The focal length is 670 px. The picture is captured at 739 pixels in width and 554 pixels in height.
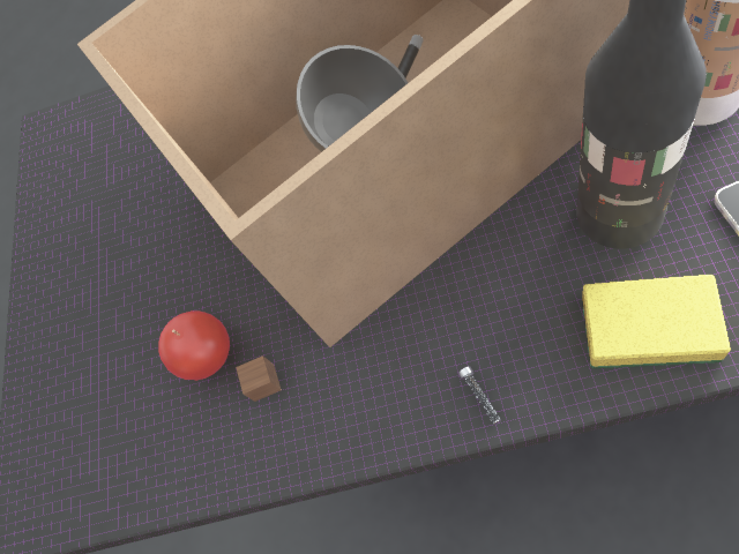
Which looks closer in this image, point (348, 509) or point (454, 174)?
point (454, 174)

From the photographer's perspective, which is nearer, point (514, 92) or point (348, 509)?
point (514, 92)

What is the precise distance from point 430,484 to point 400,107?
862mm

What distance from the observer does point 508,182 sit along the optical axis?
0.621 m

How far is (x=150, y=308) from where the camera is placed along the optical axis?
0.695 m

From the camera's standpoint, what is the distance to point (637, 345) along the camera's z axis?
1.742 feet

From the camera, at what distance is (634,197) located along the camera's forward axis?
1.703 ft

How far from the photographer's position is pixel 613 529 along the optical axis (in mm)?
1064

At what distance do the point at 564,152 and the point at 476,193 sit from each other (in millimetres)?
118

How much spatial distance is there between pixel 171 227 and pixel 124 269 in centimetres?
6.8

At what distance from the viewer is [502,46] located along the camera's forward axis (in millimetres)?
472

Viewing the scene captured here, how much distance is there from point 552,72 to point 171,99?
352mm

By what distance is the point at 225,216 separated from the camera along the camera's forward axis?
44.3cm

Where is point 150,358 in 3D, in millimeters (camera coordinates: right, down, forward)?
(-220, 82, 670)

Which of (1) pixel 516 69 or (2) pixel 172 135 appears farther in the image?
(2) pixel 172 135

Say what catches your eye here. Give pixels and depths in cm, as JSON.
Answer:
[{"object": "sponge", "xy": [655, 322], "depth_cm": 53.5}, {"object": "block", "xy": [258, 379], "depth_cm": 60.1}, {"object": "bolt", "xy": [479, 394], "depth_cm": 56.4}, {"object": "bowl", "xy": [343, 91], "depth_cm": 62.4}]

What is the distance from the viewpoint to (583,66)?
1.837ft

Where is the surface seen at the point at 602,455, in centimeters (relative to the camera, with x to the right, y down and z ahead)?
(38.9, 29.8, 111.3)
